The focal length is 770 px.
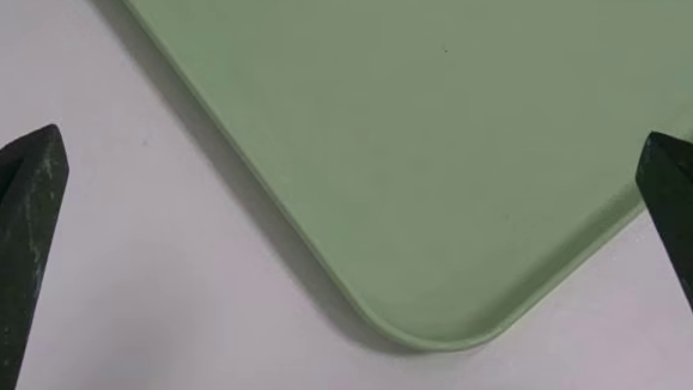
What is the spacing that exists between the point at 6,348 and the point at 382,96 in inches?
7.74

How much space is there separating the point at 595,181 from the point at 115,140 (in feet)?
0.55

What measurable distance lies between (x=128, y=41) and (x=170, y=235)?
7.1 cm

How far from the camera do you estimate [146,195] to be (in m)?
0.25

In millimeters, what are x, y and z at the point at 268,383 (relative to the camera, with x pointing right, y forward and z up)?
(-25, 241, -59)

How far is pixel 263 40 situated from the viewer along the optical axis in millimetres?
271

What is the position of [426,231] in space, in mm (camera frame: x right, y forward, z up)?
(26, 264, -12)

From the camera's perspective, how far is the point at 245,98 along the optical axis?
263 mm

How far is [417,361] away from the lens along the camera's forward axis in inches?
9.95

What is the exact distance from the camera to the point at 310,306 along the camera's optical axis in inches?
9.85

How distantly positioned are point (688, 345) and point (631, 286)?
0.03 meters

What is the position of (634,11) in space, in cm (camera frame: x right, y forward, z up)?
(11.2, 30.8, 7.2)

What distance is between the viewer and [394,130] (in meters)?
0.27

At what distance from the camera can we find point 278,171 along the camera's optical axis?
258mm

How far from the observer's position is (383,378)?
0.25 meters

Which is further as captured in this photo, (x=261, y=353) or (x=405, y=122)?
(x=405, y=122)

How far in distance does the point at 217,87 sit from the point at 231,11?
30mm

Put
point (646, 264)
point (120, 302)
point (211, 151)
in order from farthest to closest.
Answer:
point (646, 264)
point (211, 151)
point (120, 302)

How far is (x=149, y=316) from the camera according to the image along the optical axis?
23.8cm

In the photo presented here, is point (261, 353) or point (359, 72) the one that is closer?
point (261, 353)

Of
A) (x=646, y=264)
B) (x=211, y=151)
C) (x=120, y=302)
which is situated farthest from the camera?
(x=646, y=264)

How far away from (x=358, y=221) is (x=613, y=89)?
11.3 cm
